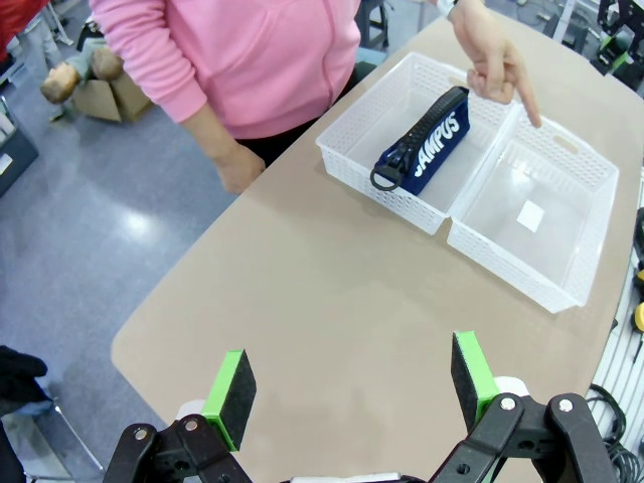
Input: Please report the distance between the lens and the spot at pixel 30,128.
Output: 2099 mm
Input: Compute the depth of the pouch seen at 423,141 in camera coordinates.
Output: 485 mm
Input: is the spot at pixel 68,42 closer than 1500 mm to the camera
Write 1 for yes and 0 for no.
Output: 0
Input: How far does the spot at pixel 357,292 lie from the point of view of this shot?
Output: 481 mm
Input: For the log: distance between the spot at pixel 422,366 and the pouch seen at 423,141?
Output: 304 mm
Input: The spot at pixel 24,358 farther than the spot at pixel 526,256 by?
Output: 627 mm
